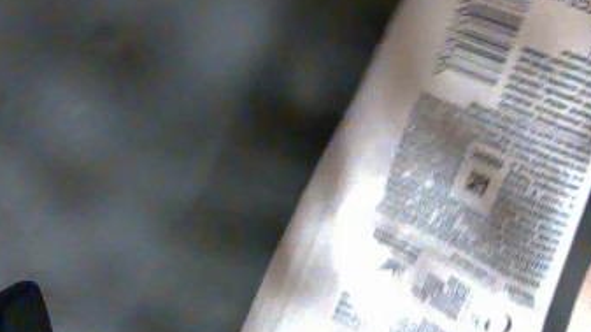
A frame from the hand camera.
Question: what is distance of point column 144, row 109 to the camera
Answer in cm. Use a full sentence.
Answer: Judging by eye, point column 144, row 109 is 17.3 cm from the camera.

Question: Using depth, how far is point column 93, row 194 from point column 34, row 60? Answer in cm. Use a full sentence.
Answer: The direct distance between point column 93, row 194 and point column 34, row 60 works out to 4.3 cm.

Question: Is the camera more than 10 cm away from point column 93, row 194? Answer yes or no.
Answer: yes

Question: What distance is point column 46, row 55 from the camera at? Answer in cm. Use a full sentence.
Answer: Point column 46, row 55 appears at a camera distance of 16.6 cm.

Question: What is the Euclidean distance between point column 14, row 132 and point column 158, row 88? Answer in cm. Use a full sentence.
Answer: distance from point column 14, row 132 to point column 158, row 88 is roughly 4.3 cm

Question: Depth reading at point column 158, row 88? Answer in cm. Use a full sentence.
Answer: In camera coordinates, point column 158, row 88 has a depth of 17.1 cm.

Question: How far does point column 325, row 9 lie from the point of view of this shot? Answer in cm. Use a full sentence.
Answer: Point column 325, row 9 appears at a camera distance of 16.9 cm.

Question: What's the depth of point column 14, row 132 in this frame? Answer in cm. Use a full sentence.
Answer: The range from the camera to point column 14, row 132 is 17.1 cm.

